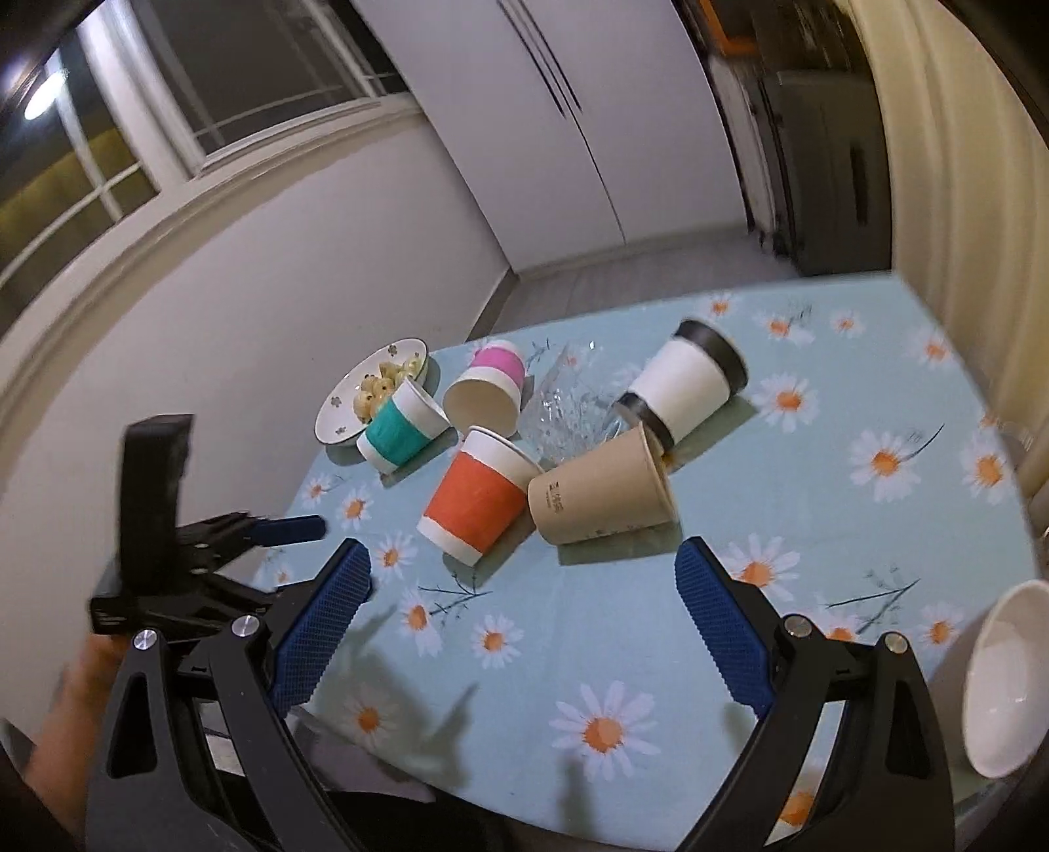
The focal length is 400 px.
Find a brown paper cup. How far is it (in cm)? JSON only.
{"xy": [613, 489], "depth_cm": 23.6}
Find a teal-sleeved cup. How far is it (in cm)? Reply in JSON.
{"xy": [410, 421], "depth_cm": 40.1}
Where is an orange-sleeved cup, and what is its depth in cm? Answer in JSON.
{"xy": [482, 492], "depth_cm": 28.7}
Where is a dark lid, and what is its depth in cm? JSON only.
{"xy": [697, 332], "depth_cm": 27.0}
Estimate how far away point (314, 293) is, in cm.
83.6
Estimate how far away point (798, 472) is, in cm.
23.5
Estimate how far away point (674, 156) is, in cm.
108.7
